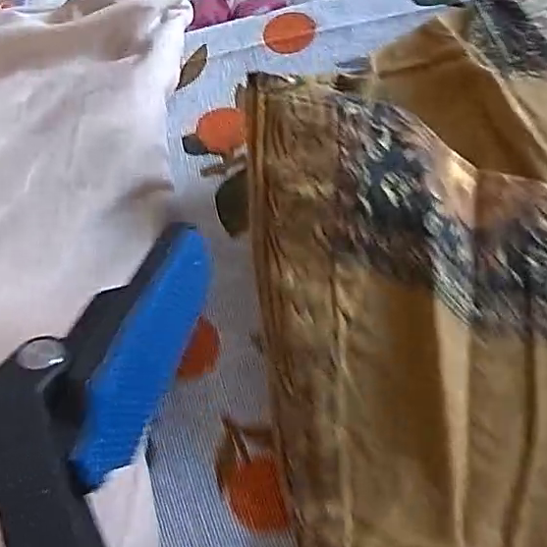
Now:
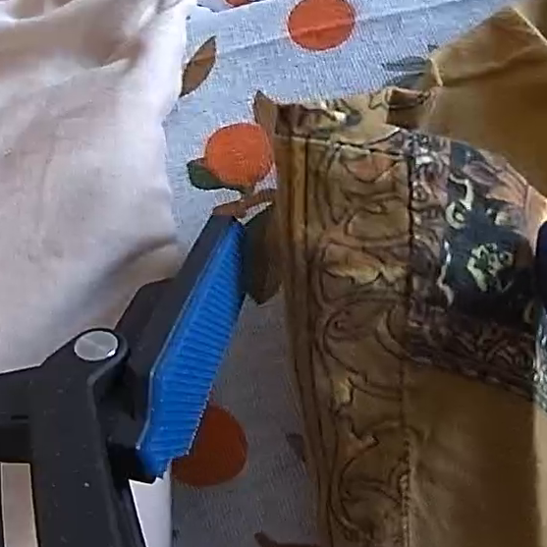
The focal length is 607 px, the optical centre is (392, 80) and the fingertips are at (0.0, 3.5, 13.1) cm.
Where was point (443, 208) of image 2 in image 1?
[365, 145]
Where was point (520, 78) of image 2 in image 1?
[441, 69]
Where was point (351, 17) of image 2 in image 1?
[312, 28]
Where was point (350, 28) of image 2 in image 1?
[311, 37]
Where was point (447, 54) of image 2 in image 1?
[383, 53]
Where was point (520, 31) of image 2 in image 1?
[443, 35]
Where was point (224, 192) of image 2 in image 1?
[209, 157]
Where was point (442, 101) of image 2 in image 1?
[378, 87]
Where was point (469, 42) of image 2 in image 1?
[402, 44]
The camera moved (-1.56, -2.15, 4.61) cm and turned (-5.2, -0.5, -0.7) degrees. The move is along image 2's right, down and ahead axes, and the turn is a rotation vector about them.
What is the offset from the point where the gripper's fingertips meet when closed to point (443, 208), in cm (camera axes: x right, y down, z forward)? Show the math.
Same point in image 1: (365, 145)
Lens distortion: small
Corrected for the turn = (365, 145) rotated by (5.2, 0.5, 0.7) degrees = (370, 89)
Parallax in y = 89 - 208 = -119 px
Pixels from centre = 89 - 80 = 9 px
Depth = (focal length * move down - pixels from centre * move ahead) / parallax = (607 * (-2.15) - 9 * 4.61) / (-119) = (-1305.05 - 41.49) / (-119) = -1346.54 / (-119) = 11.3 cm
Right of the camera = (x - centre x) * depth / focal length = (443 - 392) * 11.3 / 607 = 0.9 cm
Down from the camera = (y - centre y) * depth / focal length = (208 - 80) * 11.3 / 607 = 2.4 cm
From the fingertips = (right, down, depth) - fingertips = (0.9, 2.4, 11.3) - (0.0, 3.5, 13.1) = (0.9, -1.1, -1.8) cm
Is that point where the fingertips would close? maybe
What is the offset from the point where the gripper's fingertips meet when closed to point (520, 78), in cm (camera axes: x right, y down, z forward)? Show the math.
Same point in image 1: (441, 69)
Lens distortion: small
Corrected for the turn = (441, 69) rotated by (5.2, 0.5, 0.7) degrees = (447, 14)
Parallax in x = 447 - 520 = -73 px
Pixels from centre = 447 - 392 = 55 px
Depth = (focal length * move right - pixels from centre * move ahead) / parallax = (607 * (-1.56) - 55 * 4.61) / (-73) = (-946.92 - 253.55) / (-73) = -1200.47 / (-73) = 16.4 cm
Right of the camera = (x - centre x) * depth / focal length = (520 - 392) * 16.4 / 607 = 3.5 cm
Down from the camera = (y - centre y) * depth / focal length = (78 - 80) * 16.4 / 607 = -0.1 cm
From the fingertips = (right, down, depth) - fingertips = (3.5, -0.1, 16.4) - (0.0, 3.5, 13.1) = (3.5, -3.6, 3.3) cm
Is that point where the fingertips would close? no
